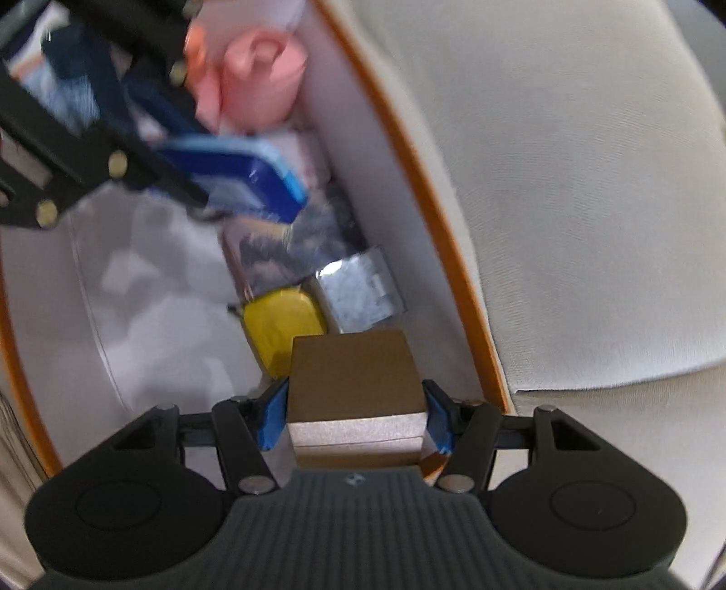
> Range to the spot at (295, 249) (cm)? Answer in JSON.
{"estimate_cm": 23.0}
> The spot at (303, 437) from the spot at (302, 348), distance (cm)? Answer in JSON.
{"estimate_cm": 4.0}
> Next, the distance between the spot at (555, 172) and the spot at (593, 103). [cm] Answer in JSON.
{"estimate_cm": 5.9}
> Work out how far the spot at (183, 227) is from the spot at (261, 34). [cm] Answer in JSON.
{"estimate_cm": 16.0}
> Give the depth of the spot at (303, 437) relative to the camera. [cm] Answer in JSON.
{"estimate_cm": 11.4}
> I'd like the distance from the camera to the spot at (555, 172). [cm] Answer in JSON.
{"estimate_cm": 18.6}
